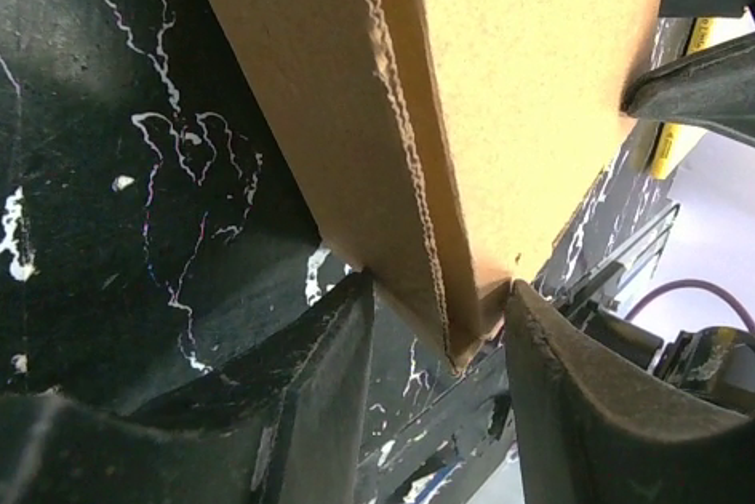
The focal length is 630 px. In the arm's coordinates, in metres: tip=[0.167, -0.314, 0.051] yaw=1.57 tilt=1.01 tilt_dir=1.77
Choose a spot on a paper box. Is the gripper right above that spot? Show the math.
Paper box: at (503, 13)
Where the gripper would land: (320, 232)
Gap right in the picture ≈ 0.003 m
Gap up in the picture ≈ 0.069 m
Picture right, in the arm's axes = (cos(yaw), sin(yaw)) = (cos(1.57), sin(1.57)) = (0.001, 1.000)
Picture up, in the arm's axes = (-sin(yaw), cos(yaw)) = (-1.000, 0.001)
Move = gap right × picture right + gap up × picture up = 0.003 × (0.001, 1.000) + 0.069 × (-1.000, 0.001) = (-0.069, 0.003) m
Target = tip + move = (0.167, -0.314) + (-0.069, 0.003) = (0.098, -0.311) m
Length of the move = √((-0.069)² + 0.003²) = 0.069 m
Lined up (within 0.02 m)? 0.069 ≥ 0.02, so no
